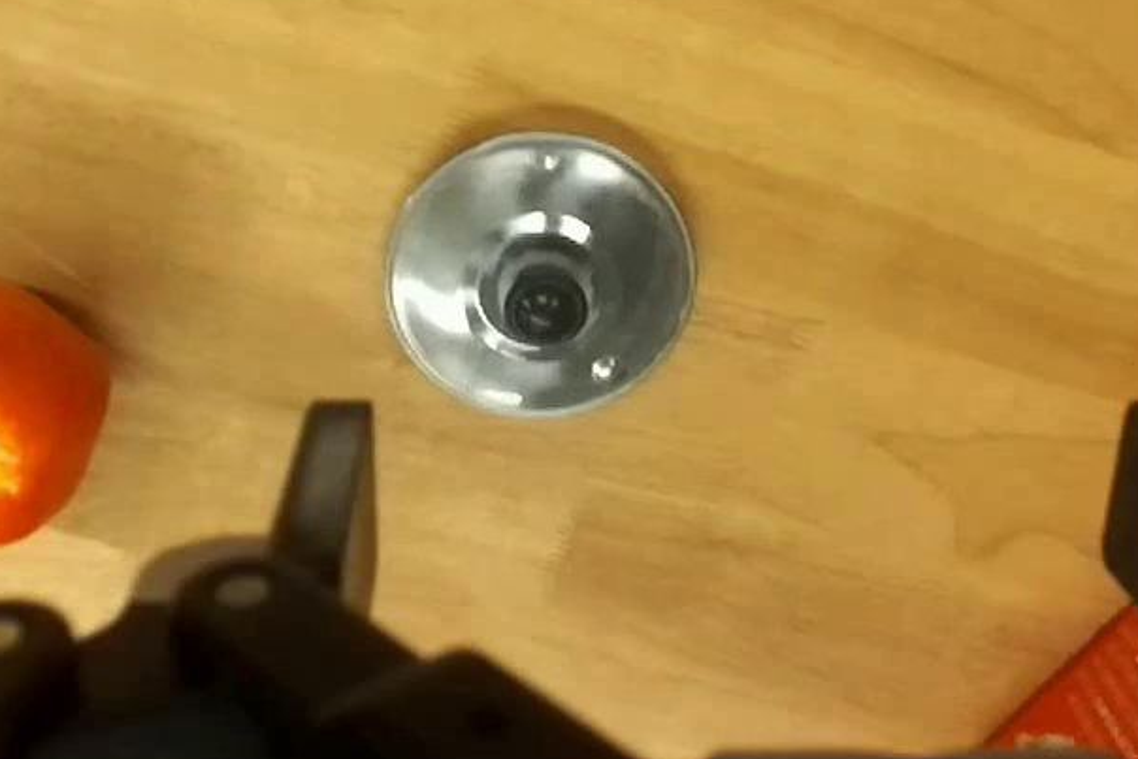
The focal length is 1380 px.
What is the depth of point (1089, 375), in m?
0.450
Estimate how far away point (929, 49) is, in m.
0.407
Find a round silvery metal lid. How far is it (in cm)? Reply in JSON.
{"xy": [539, 268], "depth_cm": 42.0}
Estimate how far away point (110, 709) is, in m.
0.107
